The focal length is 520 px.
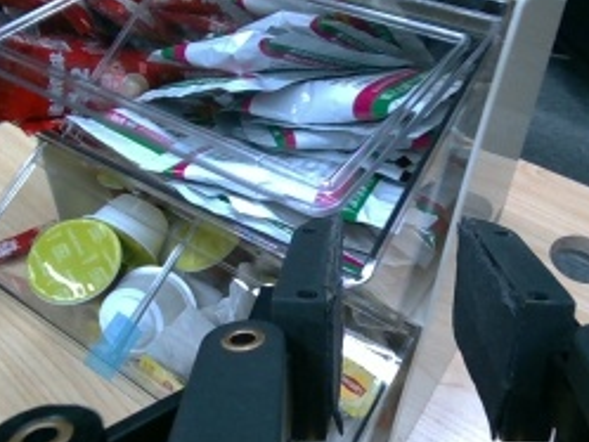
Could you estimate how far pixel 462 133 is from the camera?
162 mm

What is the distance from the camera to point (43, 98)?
0.20 metres

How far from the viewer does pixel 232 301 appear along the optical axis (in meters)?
0.28

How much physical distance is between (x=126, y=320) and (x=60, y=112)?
0.363 feet

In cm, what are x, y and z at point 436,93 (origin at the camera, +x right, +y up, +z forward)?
(4.3, 3.8, 15.2)

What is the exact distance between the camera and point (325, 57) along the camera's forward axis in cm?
18.0

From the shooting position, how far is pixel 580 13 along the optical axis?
146.7 cm

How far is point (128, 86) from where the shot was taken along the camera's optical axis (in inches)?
8.36

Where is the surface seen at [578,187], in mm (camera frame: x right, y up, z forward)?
(251, 30, 428)

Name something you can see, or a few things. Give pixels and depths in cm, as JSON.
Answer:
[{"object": "organiser", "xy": [497, 114], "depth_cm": 16.5}]

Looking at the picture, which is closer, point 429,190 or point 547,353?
point 547,353

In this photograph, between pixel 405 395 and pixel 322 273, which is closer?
pixel 322 273

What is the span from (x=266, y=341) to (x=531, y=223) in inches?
15.35

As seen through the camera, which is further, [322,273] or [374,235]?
[374,235]

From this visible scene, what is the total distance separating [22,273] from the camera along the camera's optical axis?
0.32m

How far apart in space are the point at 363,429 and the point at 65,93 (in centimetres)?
17.5

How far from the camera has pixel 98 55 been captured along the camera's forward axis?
0.21 metres

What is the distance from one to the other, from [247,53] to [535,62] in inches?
4.18
